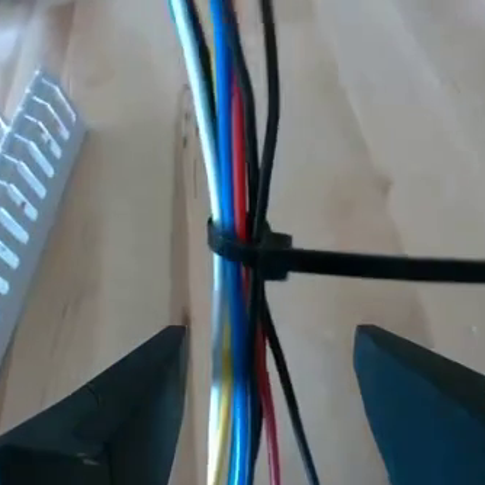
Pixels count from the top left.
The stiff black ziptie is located 2.9 centimeters from the end effector's fingertips.
